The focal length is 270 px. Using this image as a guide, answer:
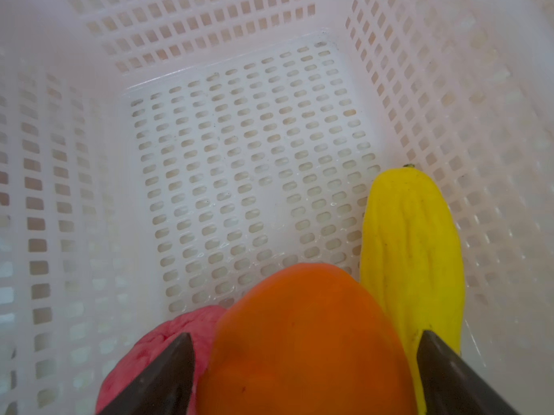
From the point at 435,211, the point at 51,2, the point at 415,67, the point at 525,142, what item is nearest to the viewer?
the point at 525,142

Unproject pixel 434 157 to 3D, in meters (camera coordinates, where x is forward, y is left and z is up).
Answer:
(0.158, -0.099, 0.030)

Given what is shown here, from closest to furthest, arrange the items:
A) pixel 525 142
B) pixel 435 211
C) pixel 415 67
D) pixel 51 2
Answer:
pixel 525 142 → pixel 435 211 → pixel 415 67 → pixel 51 2

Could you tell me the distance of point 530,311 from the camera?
12.7 centimetres

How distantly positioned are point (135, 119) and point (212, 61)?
77mm

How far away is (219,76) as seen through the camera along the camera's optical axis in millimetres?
227

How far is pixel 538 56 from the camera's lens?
9.4 cm

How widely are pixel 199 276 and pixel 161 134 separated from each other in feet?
0.354

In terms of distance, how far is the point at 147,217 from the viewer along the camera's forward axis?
20.6 cm

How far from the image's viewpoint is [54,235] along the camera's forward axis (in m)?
0.155

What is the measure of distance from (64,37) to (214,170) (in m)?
0.128

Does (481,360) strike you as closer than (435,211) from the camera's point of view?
No

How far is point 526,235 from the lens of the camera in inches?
4.69

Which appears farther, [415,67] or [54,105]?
[54,105]

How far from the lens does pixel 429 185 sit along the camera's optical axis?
143mm

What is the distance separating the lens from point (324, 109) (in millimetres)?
211

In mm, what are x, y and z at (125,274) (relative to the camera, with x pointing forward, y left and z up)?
(185, 95, -39)

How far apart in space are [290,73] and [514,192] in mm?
176

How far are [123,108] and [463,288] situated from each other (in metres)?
0.264

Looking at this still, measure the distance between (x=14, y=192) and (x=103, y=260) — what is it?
0.053 m

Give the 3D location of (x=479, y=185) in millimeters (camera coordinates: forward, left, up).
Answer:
(135, -110, 11)

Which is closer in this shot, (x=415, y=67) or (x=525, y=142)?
(x=525, y=142)

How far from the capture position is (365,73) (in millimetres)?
201
